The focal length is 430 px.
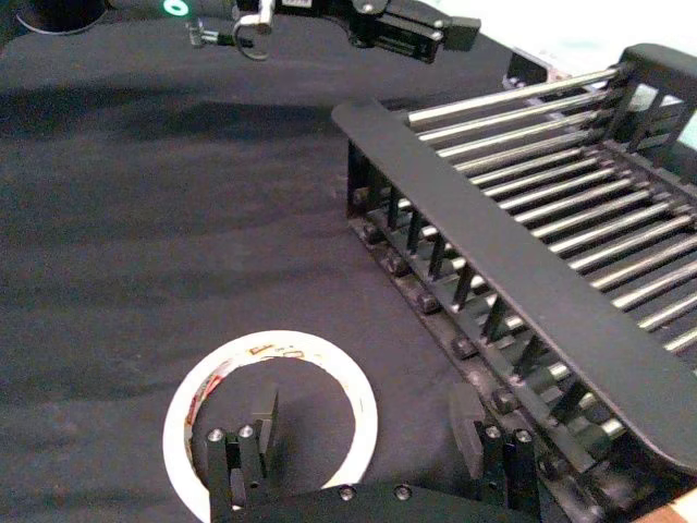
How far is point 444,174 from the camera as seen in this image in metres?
0.189

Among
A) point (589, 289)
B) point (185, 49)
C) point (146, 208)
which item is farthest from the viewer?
point (185, 49)

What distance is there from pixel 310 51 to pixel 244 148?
0.245 meters

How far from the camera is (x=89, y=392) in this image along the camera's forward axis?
0.208 meters

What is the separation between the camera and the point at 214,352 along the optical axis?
0.704 ft

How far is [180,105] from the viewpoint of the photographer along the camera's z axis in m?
0.432

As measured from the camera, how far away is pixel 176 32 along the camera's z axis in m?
0.592

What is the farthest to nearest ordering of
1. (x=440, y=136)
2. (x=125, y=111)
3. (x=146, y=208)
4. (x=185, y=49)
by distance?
(x=185, y=49) → (x=125, y=111) → (x=146, y=208) → (x=440, y=136)

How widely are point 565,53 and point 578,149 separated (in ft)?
0.405

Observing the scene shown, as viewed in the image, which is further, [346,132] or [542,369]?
[346,132]

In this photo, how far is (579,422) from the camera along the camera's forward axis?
18.4 cm

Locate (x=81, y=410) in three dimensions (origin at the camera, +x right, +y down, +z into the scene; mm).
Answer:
(-128, 68, 202)

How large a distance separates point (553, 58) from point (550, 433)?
14.40 inches

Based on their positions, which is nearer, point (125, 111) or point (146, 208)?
point (146, 208)

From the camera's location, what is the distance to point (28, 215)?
305 mm

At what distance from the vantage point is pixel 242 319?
9.50 inches

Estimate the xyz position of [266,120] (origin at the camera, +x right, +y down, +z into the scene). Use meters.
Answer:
(-0.081, -0.141, 0.409)

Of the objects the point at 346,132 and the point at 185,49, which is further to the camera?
the point at 185,49

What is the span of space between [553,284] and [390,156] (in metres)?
0.096

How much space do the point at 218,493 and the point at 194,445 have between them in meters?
0.058

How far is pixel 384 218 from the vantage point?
272 mm

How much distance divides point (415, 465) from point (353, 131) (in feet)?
0.531

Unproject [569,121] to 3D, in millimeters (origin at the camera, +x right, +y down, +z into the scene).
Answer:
(163, -110, 319)
